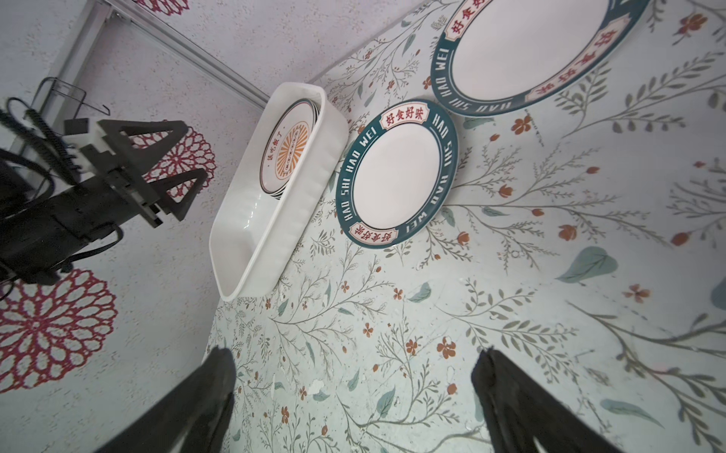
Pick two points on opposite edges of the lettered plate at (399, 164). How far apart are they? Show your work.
Actual size: about 17.6 cm
Edges: (361, 245), (432, 102)
Apparent size = sqrt((432 - 361)^2 + (245 - 102)^2) = 160 px
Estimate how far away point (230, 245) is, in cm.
53.8
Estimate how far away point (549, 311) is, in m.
0.183
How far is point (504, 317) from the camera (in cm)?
20.0
